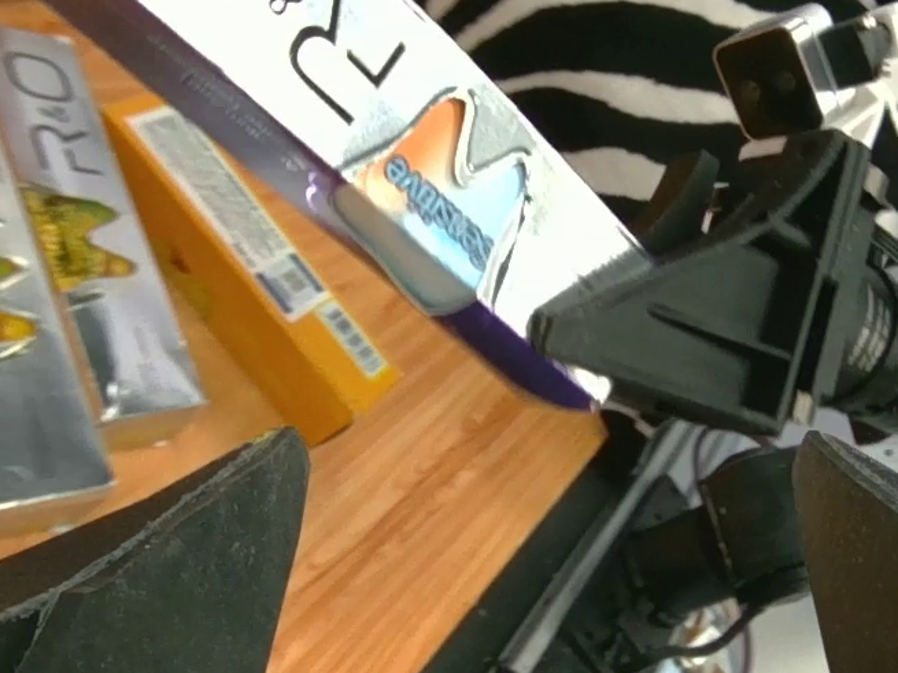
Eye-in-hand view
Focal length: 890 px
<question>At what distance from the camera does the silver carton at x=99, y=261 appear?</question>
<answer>14 inches</answer>
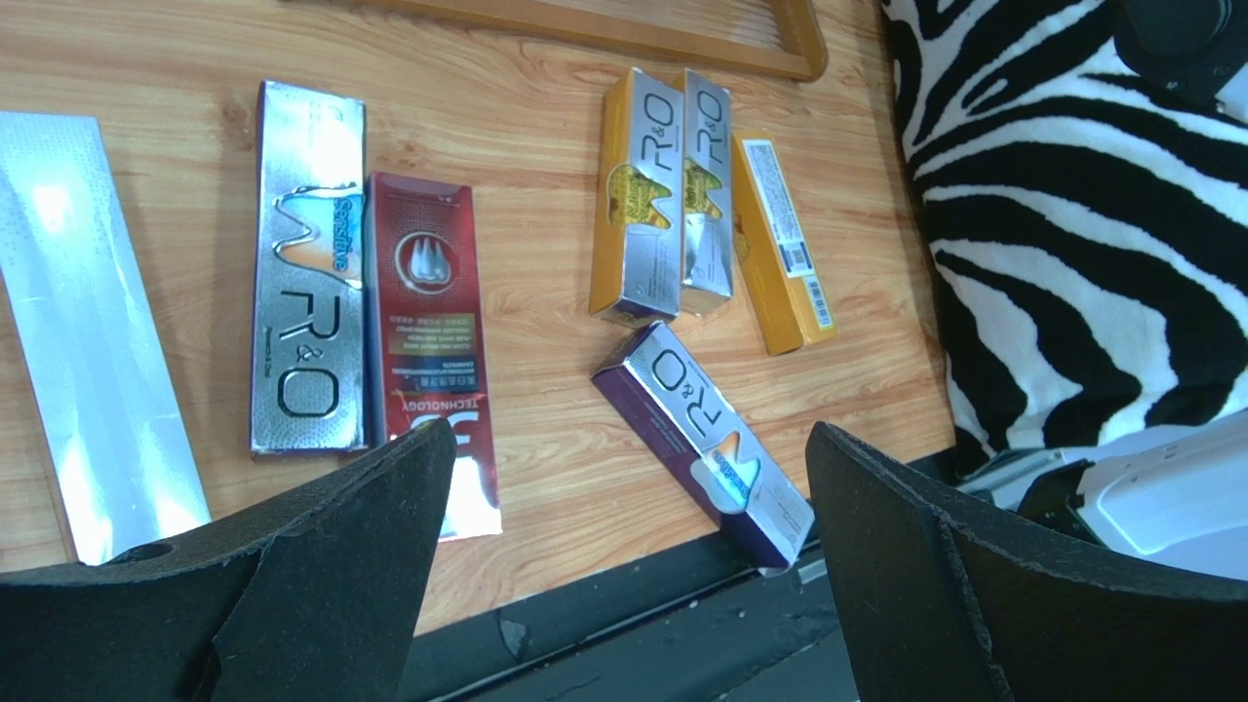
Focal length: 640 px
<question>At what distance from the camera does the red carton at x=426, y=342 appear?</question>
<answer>13 inches</answer>
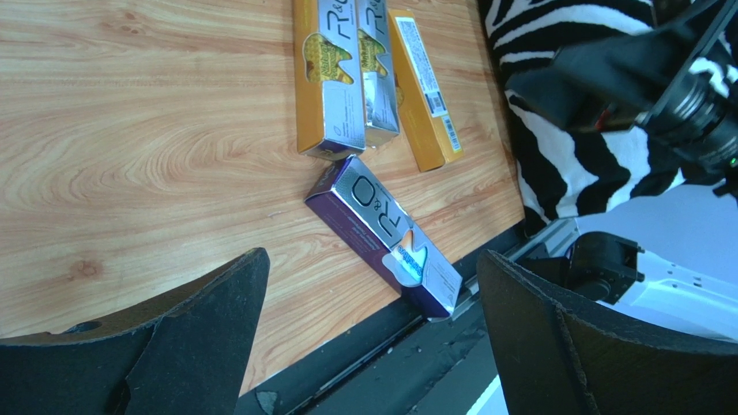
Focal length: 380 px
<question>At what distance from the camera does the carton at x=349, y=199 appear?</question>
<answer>12 inches</answer>
